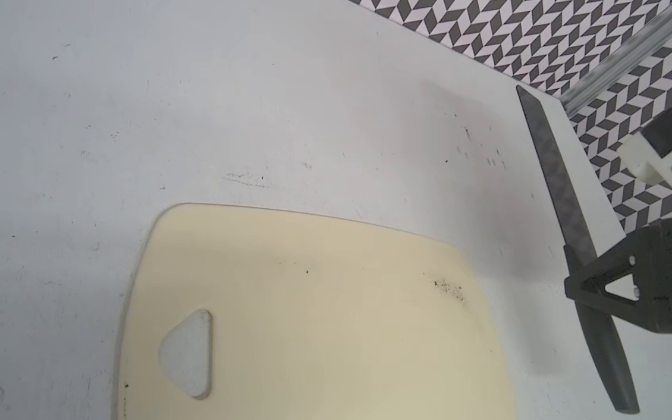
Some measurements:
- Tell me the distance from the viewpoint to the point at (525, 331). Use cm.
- 41.3 centimeters
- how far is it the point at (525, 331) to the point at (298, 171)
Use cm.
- 27.3 centimeters
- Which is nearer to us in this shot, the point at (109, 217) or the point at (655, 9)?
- the point at (109, 217)
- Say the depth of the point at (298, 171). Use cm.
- 34.5 centimeters
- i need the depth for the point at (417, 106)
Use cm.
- 51.7 centimeters
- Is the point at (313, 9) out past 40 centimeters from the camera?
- yes
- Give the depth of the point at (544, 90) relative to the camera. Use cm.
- 79.8 centimeters
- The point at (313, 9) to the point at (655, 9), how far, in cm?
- 60.5 centimeters
